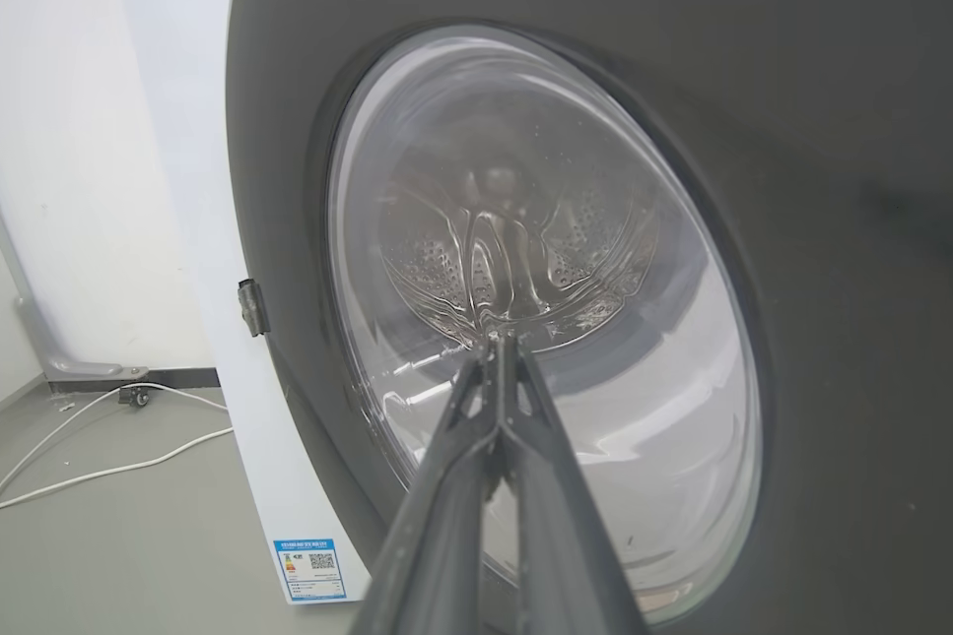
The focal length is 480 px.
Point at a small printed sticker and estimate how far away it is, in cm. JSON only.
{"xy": [305, 555], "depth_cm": 57.4}
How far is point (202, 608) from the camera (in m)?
0.640
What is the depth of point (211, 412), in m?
1.058
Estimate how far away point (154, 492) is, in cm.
83.9
